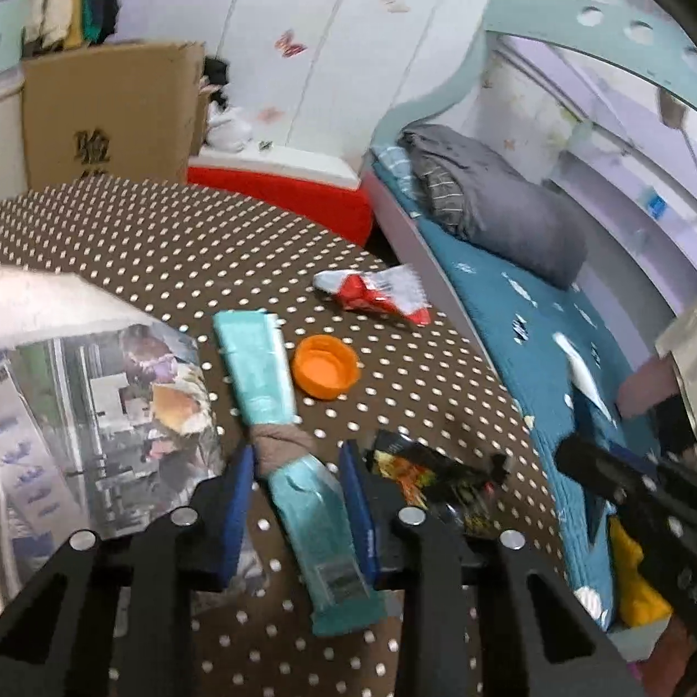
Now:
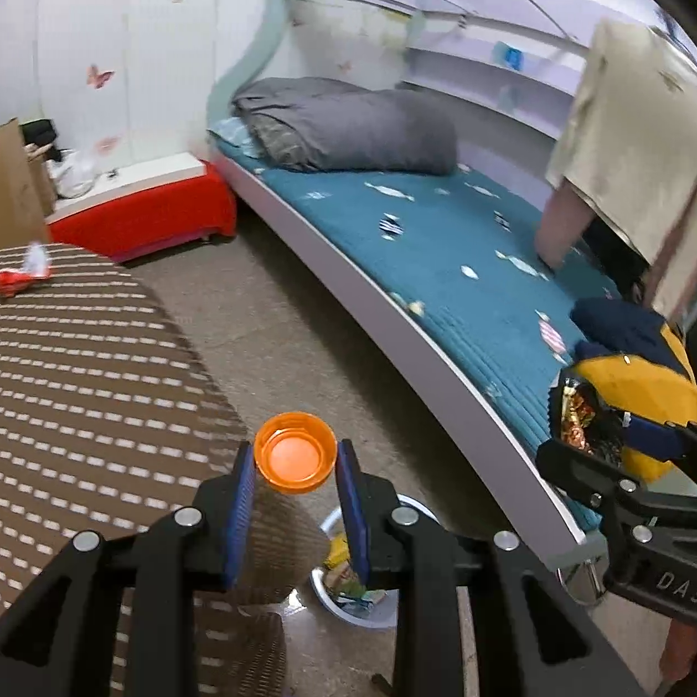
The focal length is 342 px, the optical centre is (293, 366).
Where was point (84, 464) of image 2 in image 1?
hidden
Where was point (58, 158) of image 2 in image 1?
[222, 105]
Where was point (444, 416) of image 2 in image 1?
hidden
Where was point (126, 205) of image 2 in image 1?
[273, 184]
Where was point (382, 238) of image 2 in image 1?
[512, 339]
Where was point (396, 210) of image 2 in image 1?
[524, 313]
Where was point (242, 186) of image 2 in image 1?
[387, 219]
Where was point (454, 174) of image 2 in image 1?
[568, 291]
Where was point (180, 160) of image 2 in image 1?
[333, 164]
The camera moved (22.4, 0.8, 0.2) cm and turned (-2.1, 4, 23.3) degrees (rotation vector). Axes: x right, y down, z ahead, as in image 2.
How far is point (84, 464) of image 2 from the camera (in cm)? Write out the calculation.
Match in image 1: hidden, so can't triangulate
Depth ≈ 12.9 cm
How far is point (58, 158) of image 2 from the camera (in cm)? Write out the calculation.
Match in image 1: (222, 105)
Lens distortion: too large to triangulate
Depth ≈ 92.5 cm
